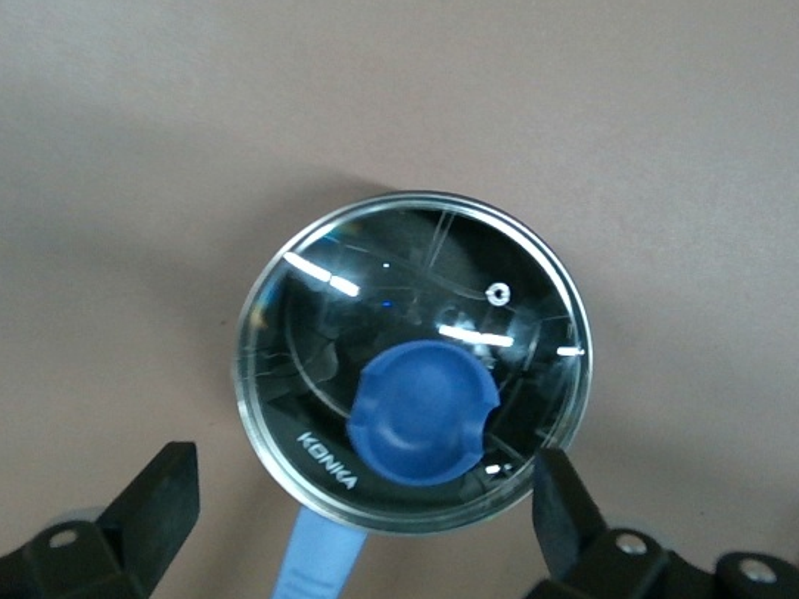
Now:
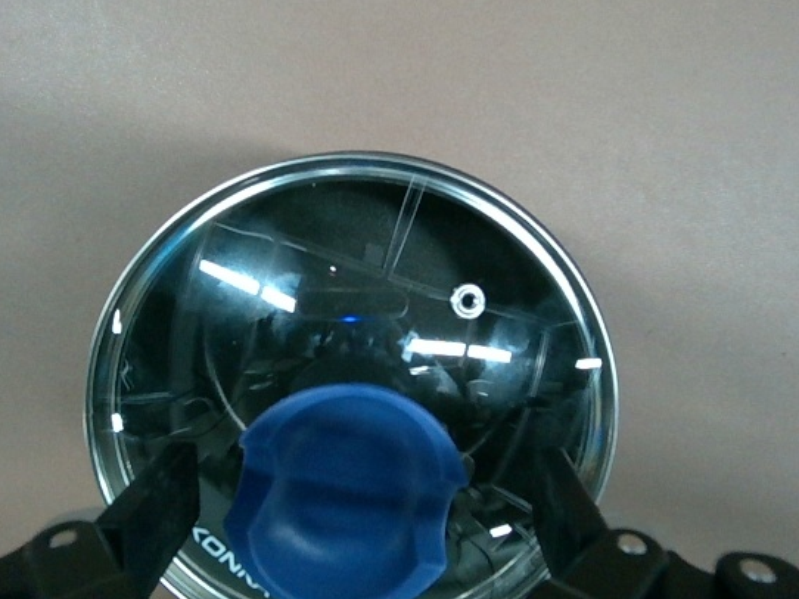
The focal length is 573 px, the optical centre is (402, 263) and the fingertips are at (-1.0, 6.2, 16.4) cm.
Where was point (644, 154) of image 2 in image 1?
[621, 193]
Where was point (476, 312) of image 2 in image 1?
[503, 301]
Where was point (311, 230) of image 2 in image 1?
[374, 238]
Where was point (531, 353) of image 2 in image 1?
[526, 340]
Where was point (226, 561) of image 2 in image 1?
[324, 462]
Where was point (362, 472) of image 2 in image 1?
[433, 397]
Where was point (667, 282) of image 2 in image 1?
[632, 289]
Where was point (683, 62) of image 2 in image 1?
[652, 127]
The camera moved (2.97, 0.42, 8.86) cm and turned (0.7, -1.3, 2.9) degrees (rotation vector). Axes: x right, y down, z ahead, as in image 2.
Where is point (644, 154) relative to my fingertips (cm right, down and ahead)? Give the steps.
Match in image 1: (621, 193)
Lens distortion: small
Corrected for the turn = (621, 193) rotated by (-0.7, 1.3, -2.9) degrees = (632, 188)
Disparity in y = 188 - 154 = 34 px
Pixels from centre = 188 - 263 = -75 px
Depth = (focal length × move down - pixels from centre × move ahead) / disparity = (573 × 0.42 - (-75) × 8.86) / 34 = (240.66 - (-664.5)) / 34 = 905.16 / 34 = 26.6 cm
Right of the camera = (x - centre x) × depth / focal length = (644 - 402) × 26.6 / 573 = 11.2 cm
Down from the camera = (y - centre y) × depth / focal length = (154 - 263) × 26.6 / 573 = -5.1 cm
From the fingertips = (right, down, depth) - fingertips = (11.2, -5.1, 26.6) - (-1.0, 6.2, 16.4) = (12.2, -11.3, 10.2) cm
Between the fingers? no
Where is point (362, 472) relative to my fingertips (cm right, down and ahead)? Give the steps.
Match in image 1: (433, 397)
Lens distortion: small
Corrected for the turn = (433, 397) rotated by (-0.7, 1.3, -2.9) degrees = (453, 403)
Disparity in x = 453 - 362 = 91 px
Pixels from centre = 453 - 402 = 51 px
Depth = (focal length × move right - pixels from centre × move ahead) / disparity = (573 × 2.97 - 51 × 8.86) / 91 = (1701.81 - 451.86) / 91 = 1249.95 / 91 = 13.7 cm
Right of the camera = (x - centre x) × depth / focal length = (362 - 402) × 13.7 / 573 = -1.0 cm
Down from the camera = (y - centre y) × depth / focal length = (472 - 263) × 13.7 / 573 = 5.0 cm
From the fingertips = (right, down, depth) - fingertips = (-1.0, 5.0, 13.7) - (-1.0, 6.2, 16.4) = (0.0, -1.2, -2.7) cm
Between the fingers? maybe
